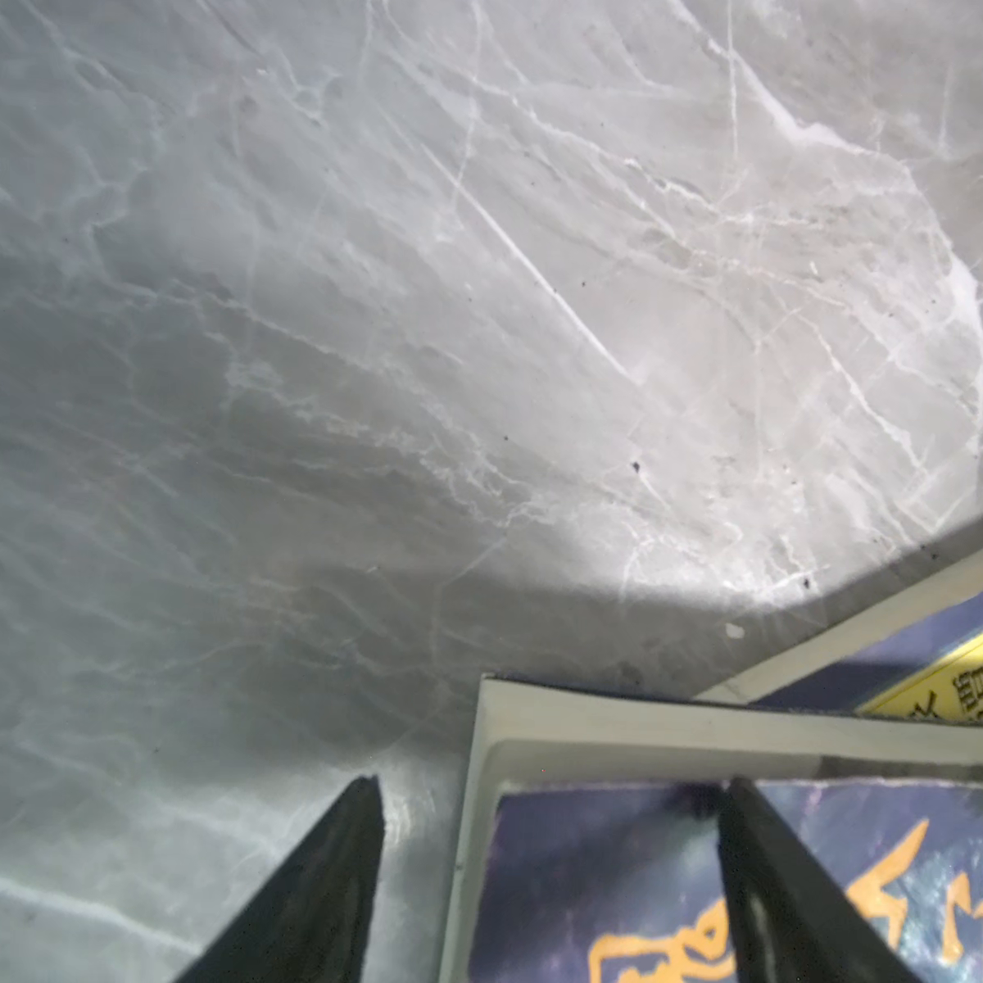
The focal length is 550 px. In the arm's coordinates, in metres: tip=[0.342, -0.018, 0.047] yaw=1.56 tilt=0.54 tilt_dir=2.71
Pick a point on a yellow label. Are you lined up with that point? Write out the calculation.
Yellow label: at (982, 684)
Where the gripper would land: (550, 816)
Gap right in the image ≈ 0.129 m
Gap up in the image ≈ 0.004 m
Image right, in the arm's axes = (cos(yaw), sin(yaw)) = (cos(1.56), sin(1.56)) = (0.011, 1.000)
Image up, in the arm's axes = (-sin(yaw), cos(yaw)) = (-1.000, 0.011)
Move = gap right * image right + gap up * image up = 0.129 * (0.011, 1.000) + 0.004 * (-1.000, 0.011) = (-0.003, 0.129) m
New position = tip + move = (0.342, -0.018) + (-0.003, 0.129) = (0.339, 0.111) m
Distance to move = sqrt((-0.003)^2 + 0.129^2) = 0.129 m
Lined up (within 0.02 m)? 0.129 >= 0.02, so no
